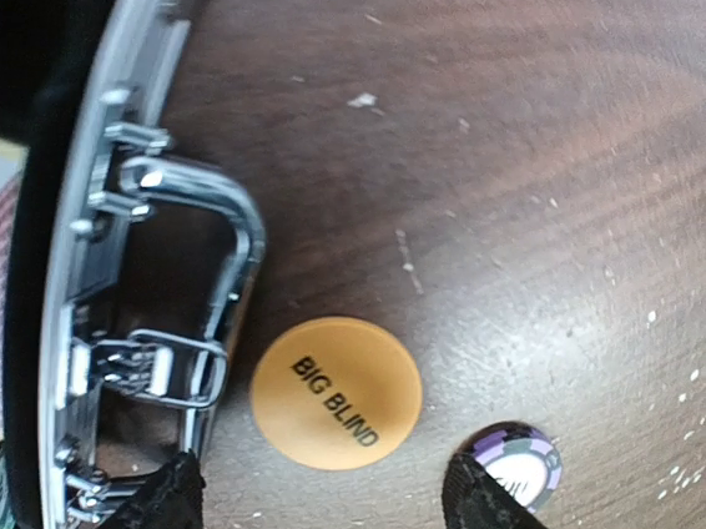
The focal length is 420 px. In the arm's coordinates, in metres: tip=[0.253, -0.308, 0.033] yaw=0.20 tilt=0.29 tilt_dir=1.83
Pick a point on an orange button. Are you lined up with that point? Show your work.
Orange button: at (336, 386)
Where the gripper would land: (323, 433)
Error right in the picture ≈ 0.003 m
Error up in the picture ≈ 0.016 m
Picture right, in the arm's axes = (cos(yaw), sin(yaw)) = (cos(0.20), sin(0.20)) = (0.980, 0.199)
Picture up, in the arm's axes = (-sin(yaw), cos(yaw)) = (-0.199, 0.980)
Move = error right × picture right + error up × picture up = 0.003 × (0.980, 0.199) + 0.016 × (-0.199, 0.980) = (0.000, 0.016) m
Target = tip + move = (0.253, -0.308) + (0.000, 0.016) = (0.253, -0.292) m
Distance to move = √(0.000² + 0.016²) = 0.016 m
Lined up (within 0.02 m)? 0.016 < 0.02, so yes
